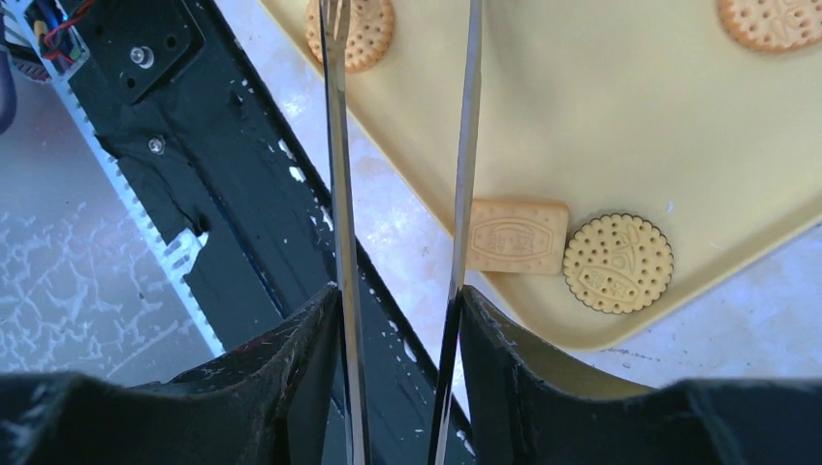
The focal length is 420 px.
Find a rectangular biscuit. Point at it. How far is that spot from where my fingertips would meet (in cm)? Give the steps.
Where the fingertips would meet: at (400, 293), depth ≈ 14.9 cm
Rectangular biscuit: at (518, 232), depth ≈ 20.5 cm
Ahead = object depth − fingertip depth = 20.5 − 14.9 = 5.6 cm
Right of the fingertips ≈ 5.6 cm
Down from the fingertips ≈ -2.2 cm
Distance = √(ahead² + right² + down²) = √(5.6² + 5.6² + (-2.2)²) = 8.2 cm
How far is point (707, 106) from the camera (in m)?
0.188
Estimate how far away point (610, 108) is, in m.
0.199
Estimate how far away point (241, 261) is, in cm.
26.6
